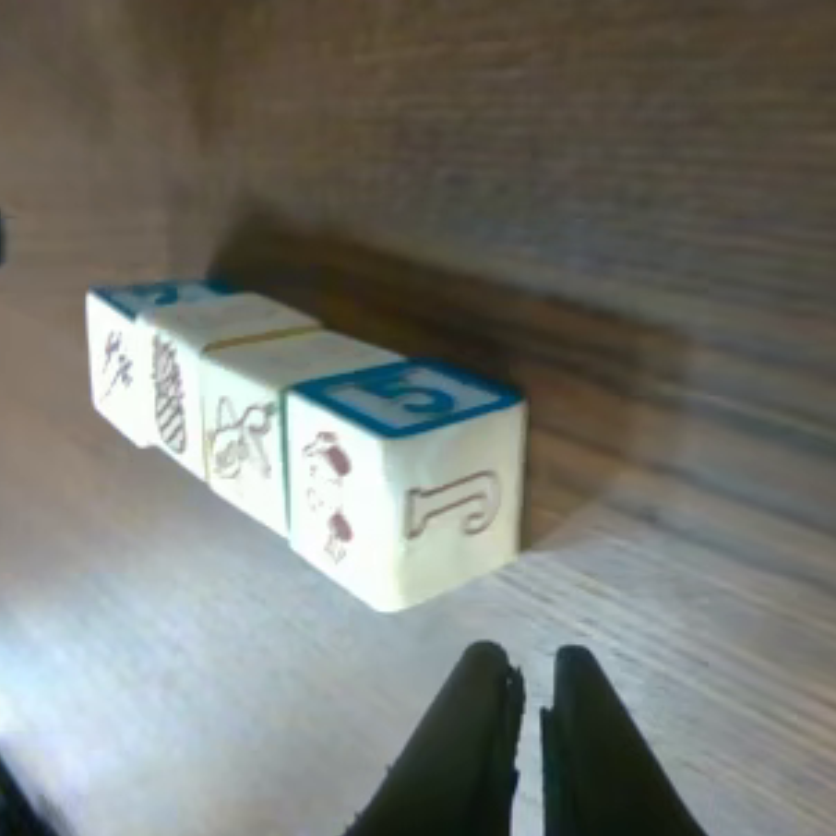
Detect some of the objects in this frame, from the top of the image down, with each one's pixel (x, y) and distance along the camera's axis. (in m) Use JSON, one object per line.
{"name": "white toy block", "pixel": [178, 339], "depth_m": 0.177}
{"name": "white toy block", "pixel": [120, 350], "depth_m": 0.199}
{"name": "white toy block", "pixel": [244, 386], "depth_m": 0.159}
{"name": "white toy block", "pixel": [405, 480], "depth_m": 0.136}

